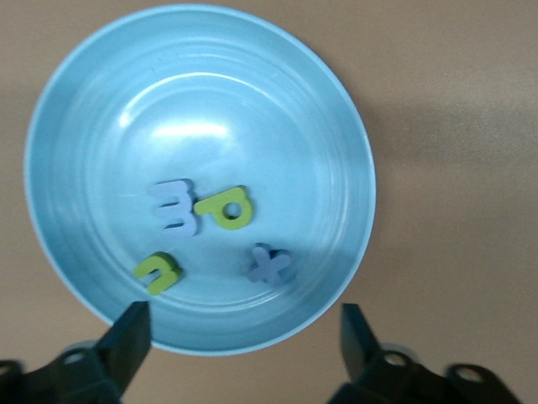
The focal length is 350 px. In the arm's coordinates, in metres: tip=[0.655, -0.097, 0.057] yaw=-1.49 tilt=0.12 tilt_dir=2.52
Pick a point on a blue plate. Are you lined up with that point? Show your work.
Blue plate: at (202, 64)
Spot straight below the gripper: (256, 277)
Error right in the picture ≈ -0.027 m
Error up in the picture ≈ 0.128 m
Picture right, in the arm's axes = (cos(yaw), sin(yaw)) = (cos(-1.49), sin(-1.49)) = (0.081, -0.997)
Picture up, in the arm's axes = (-sin(yaw), cos(yaw)) = (0.997, 0.081)
Move = error right * picture right + error up * picture up = -0.027 * (0.081, -0.997) + 0.128 * (0.997, 0.081) = (0.125, 0.037) m
Goal = tip + move = (0.655, -0.097) + (0.125, 0.037) = (0.780, -0.060) m
Length of the move = sqrt(0.125^2 + 0.037^2) = 0.130 m
Lined up (within 0.02 m)? 0.130 >= 0.02, so no
